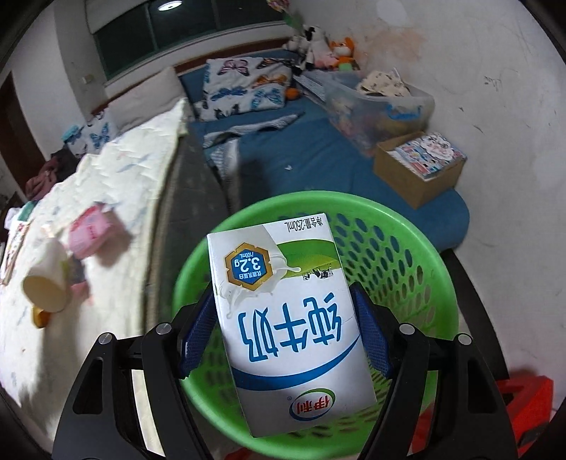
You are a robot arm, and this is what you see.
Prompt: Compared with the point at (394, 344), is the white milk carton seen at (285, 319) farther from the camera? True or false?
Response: True

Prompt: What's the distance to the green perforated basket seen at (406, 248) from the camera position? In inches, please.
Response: About 8.3in

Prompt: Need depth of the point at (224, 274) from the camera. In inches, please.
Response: About 3.8in

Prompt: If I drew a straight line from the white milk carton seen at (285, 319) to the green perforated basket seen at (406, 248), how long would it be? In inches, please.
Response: About 7.1in

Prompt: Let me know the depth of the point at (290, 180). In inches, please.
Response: About 27.6in

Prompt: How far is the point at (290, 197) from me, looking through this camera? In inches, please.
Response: About 9.9in

